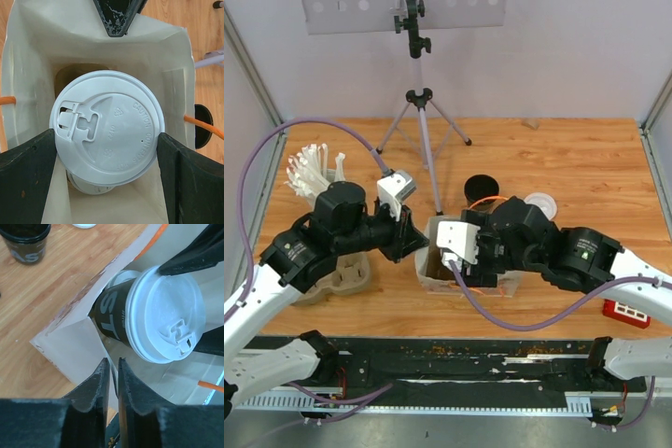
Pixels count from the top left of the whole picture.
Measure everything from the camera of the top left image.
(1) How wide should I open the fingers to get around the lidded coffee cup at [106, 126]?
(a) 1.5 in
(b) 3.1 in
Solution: (b) 3.1 in
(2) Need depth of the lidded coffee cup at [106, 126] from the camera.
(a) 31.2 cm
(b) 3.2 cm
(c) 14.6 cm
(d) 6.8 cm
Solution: (c) 14.6 cm
